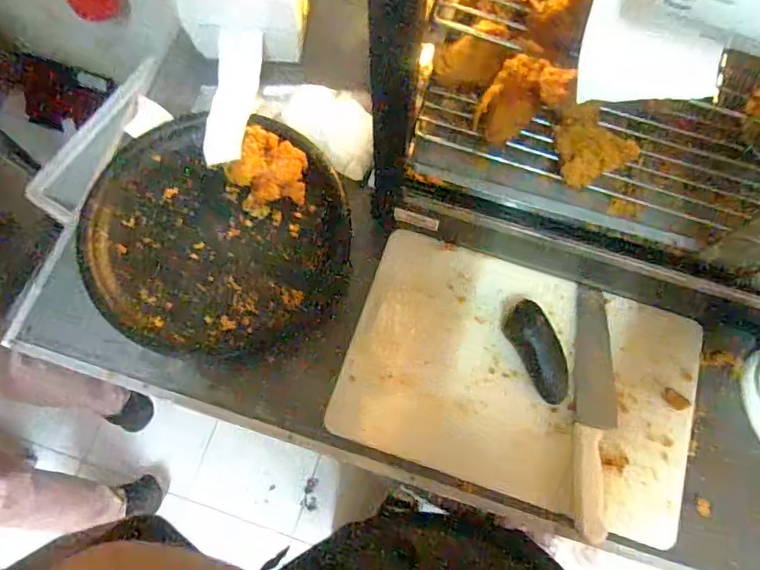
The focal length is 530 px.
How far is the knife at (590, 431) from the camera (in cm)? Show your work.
Opposite edges: (596, 289), (595, 544)
Real span across the view ≈ 32.5 cm
Apparent span = √((596 − 595)² + (544 − 289)²) = 255 px
Distance from the camera = focal length × real span ÷ apparent span = 530 × 32.5 ÷ 255 = 67.5 cm
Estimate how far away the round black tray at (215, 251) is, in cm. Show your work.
Opposite edges: (76, 236), (352, 236)
Real span across the view ≈ 37.3 cm
Apparent span = 352 − 76 = 276 px
Distance from the camera = focal length × real span ÷ apparent span = 530 × 37.3 ÷ 276 = 71.6 cm
